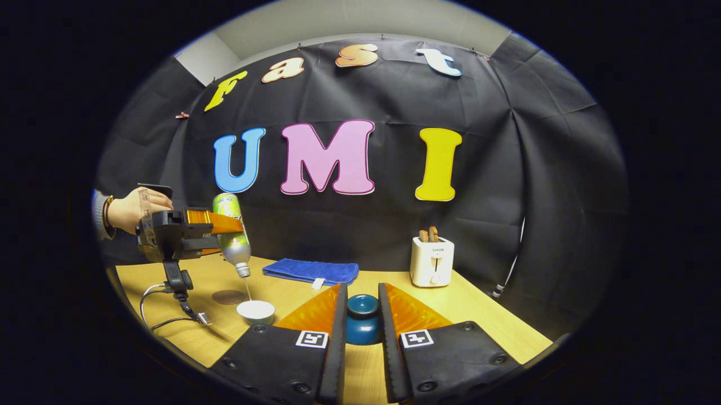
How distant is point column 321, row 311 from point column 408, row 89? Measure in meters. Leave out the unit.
0.852
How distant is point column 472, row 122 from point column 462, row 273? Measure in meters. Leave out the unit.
0.691
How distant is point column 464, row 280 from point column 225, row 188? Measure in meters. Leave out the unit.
1.154
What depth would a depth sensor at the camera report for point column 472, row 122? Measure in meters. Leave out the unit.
0.554
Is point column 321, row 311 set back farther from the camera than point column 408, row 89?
no
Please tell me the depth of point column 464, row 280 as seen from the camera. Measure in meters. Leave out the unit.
0.522
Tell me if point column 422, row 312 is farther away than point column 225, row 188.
no
